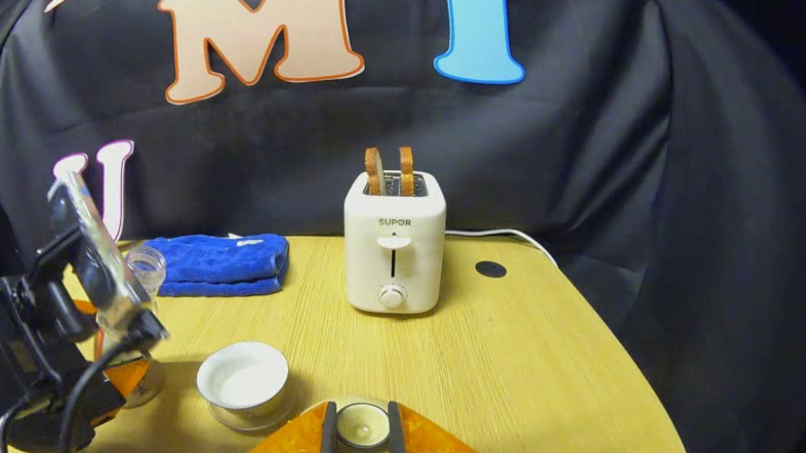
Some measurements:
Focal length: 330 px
If the gripper drifted off the white toaster and ended up over the cup, which way did it drift, right or left?
left
Compared with panning left, does panning the camera right carry less or more chance of the cup blocking the middle of the view?
less
